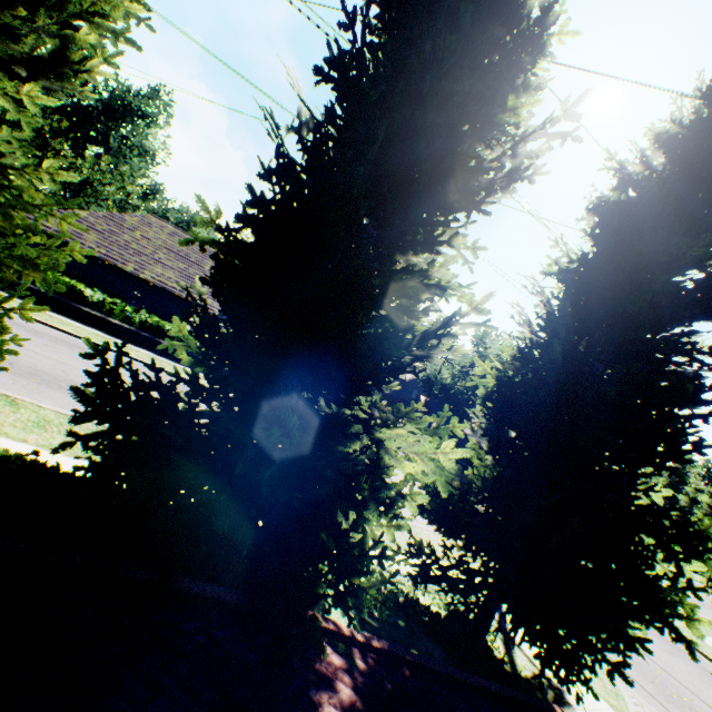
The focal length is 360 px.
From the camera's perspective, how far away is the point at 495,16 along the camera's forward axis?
179 inches

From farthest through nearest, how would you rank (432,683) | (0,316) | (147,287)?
(147,287) → (432,683) → (0,316)

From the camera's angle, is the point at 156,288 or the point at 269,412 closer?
the point at 269,412

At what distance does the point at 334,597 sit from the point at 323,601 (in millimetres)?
616

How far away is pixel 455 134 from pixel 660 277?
513cm

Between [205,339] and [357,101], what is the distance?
3.48m

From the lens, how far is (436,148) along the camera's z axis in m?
4.29

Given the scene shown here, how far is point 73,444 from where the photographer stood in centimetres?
325

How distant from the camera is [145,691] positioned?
8.39ft

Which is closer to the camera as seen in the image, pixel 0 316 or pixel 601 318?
pixel 0 316

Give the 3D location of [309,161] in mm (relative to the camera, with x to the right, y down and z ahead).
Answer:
(-586, -2465, 4520)

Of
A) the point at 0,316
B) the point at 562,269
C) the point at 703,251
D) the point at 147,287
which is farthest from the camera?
the point at 147,287

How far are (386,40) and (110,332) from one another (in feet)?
63.7

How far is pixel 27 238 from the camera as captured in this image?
392 centimetres

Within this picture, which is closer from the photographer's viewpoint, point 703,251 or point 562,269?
point 703,251

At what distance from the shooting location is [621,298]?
6.69m

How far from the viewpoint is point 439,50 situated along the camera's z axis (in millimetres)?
3697

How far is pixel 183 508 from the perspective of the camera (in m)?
3.25

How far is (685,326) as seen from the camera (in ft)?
23.9

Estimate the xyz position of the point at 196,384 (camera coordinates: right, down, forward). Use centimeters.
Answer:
(-253, 45, 564)

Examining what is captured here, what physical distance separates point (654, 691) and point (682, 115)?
43.9 feet

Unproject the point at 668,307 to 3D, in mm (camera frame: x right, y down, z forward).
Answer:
(5619, -871, 6410)

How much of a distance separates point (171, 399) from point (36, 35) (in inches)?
165
